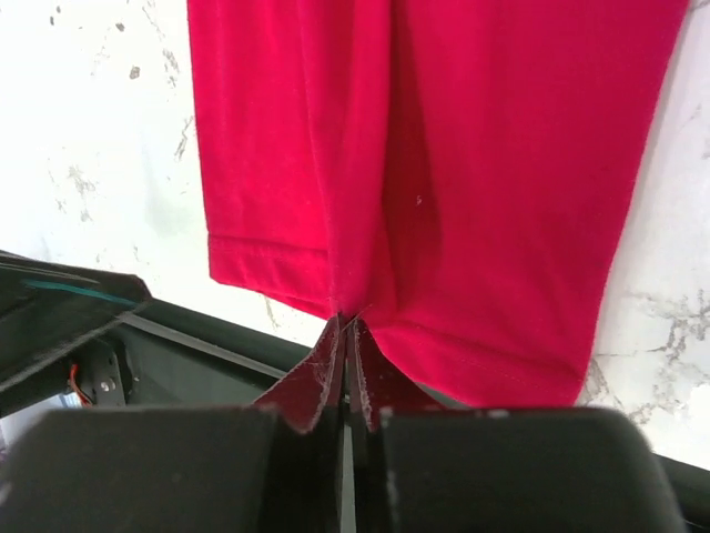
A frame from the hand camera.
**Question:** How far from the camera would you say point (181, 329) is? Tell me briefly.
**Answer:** The z-distance from the camera to point (181, 329) is 28.5 cm.

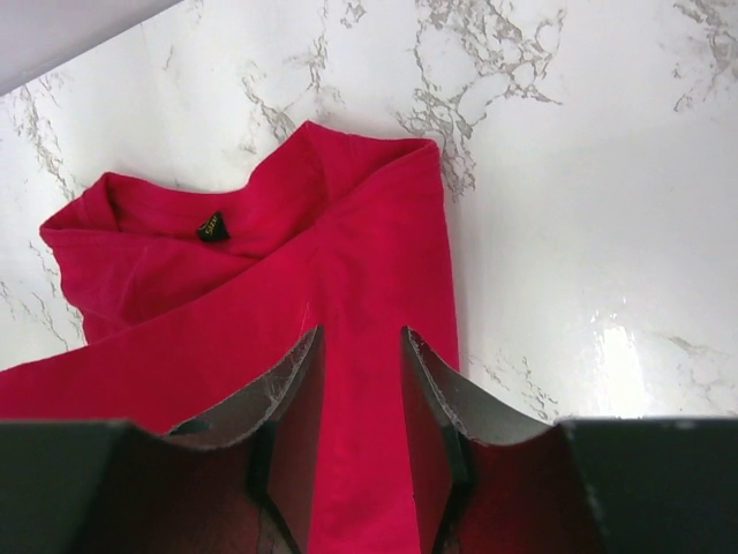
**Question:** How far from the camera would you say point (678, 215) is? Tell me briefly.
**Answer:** The z-distance from the camera to point (678, 215) is 17.1 cm.

